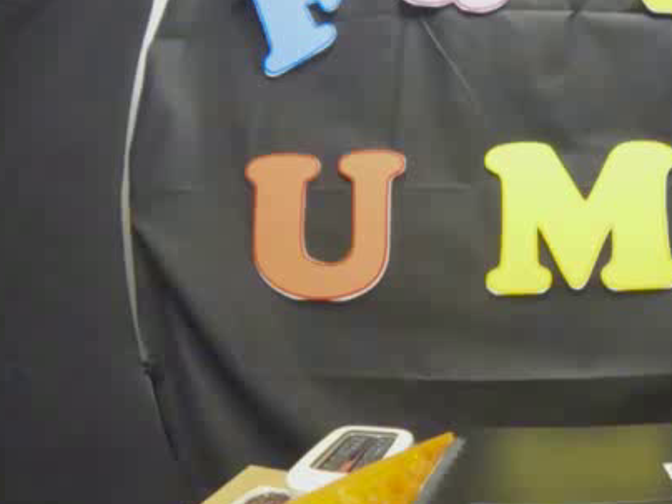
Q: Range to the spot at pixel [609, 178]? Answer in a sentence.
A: The spot at pixel [609, 178] sits about 80.8 centimeters away.
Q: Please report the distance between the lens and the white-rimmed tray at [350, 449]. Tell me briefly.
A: Somewhere near 68.4 centimeters.
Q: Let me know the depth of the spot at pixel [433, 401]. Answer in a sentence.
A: I'd estimate 90.4 centimeters.
